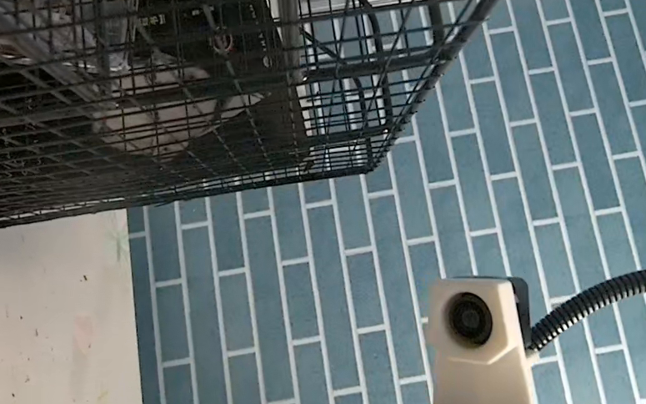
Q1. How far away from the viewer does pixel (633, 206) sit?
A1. Looks like 74.0 centimeters.

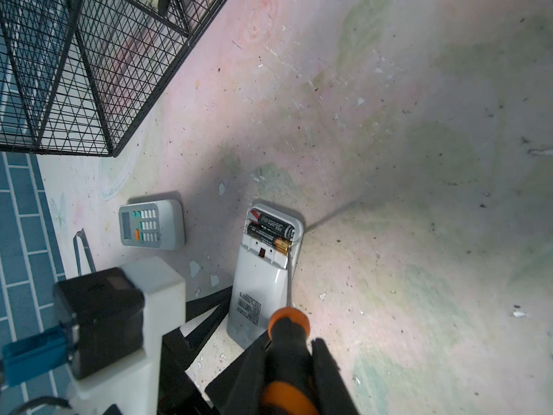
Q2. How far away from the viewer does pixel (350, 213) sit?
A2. Looks like 16.6 centimeters.

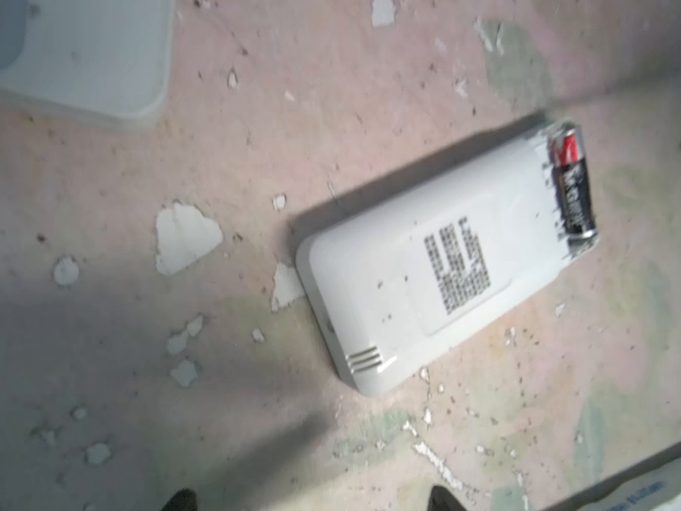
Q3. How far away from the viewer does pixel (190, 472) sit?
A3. Looks like 9.7 centimeters.

